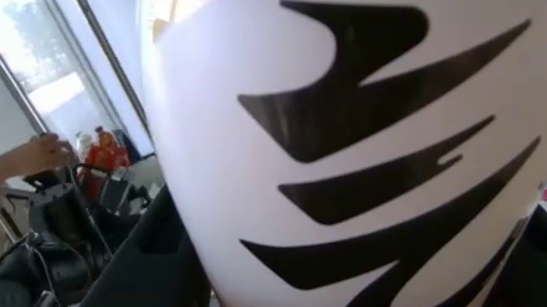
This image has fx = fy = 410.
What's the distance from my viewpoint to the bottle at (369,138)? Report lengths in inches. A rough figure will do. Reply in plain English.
From the lens, the bottle at (369,138) is about 2 inches away.
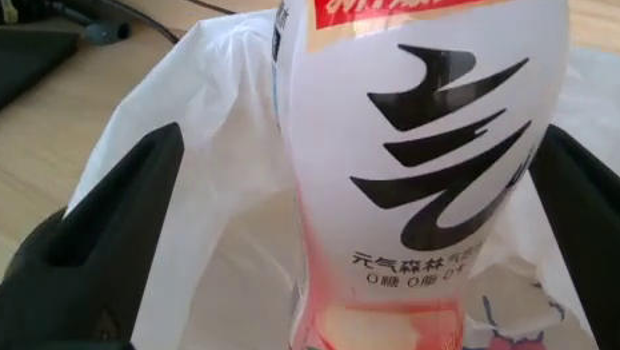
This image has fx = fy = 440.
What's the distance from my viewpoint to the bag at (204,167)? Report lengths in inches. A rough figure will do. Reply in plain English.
From the lens, the bag at (204,167) is about 7 inches away.
